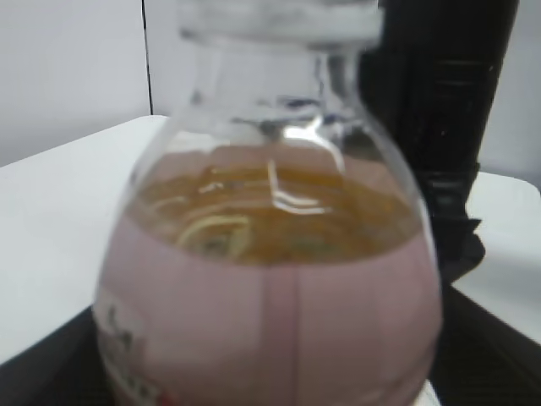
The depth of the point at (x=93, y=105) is 512 mm.
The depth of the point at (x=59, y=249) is 290 mm.
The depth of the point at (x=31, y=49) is 427 mm.
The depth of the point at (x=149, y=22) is 545 mm.
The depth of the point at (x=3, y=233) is 297 mm.
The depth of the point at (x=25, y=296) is 248 mm.
